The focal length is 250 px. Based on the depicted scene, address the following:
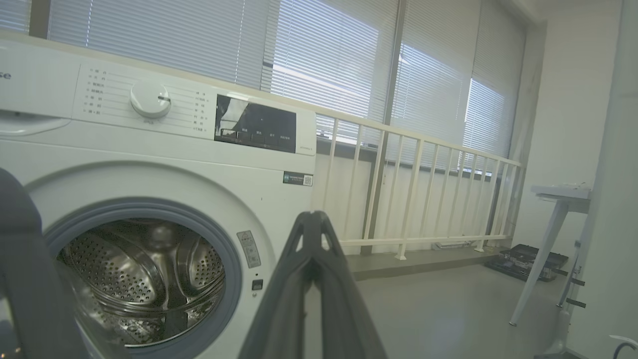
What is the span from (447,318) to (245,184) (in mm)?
1211

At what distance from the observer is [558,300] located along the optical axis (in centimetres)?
137.8

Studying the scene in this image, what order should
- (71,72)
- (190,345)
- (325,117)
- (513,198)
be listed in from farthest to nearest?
(513,198)
(325,117)
(190,345)
(71,72)

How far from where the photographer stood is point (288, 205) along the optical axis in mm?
492

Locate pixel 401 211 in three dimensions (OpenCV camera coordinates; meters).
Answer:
(0.534, 0.240, 1.598)

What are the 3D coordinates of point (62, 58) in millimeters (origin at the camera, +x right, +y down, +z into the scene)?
(-346, -157, 312)

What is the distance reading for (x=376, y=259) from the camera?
160.3cm

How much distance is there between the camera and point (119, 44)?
1.009 m

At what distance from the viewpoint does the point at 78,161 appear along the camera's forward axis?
0.330 metres

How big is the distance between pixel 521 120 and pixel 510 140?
0.636 ft

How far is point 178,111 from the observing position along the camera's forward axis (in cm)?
38.7

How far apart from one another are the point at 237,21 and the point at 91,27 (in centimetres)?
59.9

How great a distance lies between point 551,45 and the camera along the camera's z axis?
2004 mm

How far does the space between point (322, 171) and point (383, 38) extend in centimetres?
92.0

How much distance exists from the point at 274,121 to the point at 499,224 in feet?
7.266

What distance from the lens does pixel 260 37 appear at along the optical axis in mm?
1234

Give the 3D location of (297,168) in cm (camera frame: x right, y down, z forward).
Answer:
(-4.2, -1.0, 49.6)

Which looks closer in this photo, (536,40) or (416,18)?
(416,18)

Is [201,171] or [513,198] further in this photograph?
[513,198]

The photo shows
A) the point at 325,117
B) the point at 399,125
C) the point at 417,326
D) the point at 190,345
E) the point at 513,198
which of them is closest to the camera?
the point at 190,345

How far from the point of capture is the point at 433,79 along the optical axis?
1.712 meters

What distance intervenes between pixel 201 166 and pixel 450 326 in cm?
125.0

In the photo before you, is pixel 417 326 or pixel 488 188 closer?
pixel 417 326
